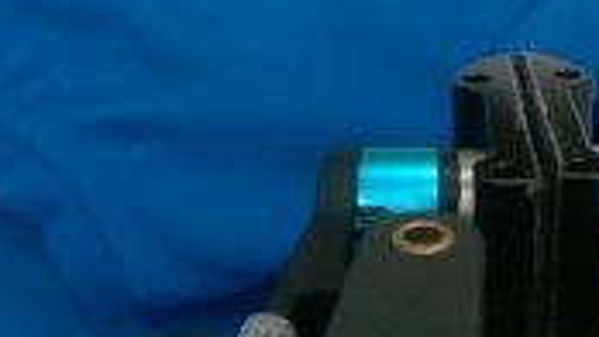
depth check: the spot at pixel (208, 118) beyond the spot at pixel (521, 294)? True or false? true
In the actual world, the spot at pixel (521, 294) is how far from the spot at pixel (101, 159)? approx. 13.3 cm
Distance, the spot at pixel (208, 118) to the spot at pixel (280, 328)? approx. 12.4 cm
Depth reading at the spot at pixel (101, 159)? approx. 19.7 cm
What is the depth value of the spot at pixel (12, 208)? approx. 19.8 cm
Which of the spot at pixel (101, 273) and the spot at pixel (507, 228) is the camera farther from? the spot at pixel (101, 273)
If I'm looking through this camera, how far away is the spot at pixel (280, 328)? approx. 7.1 cm
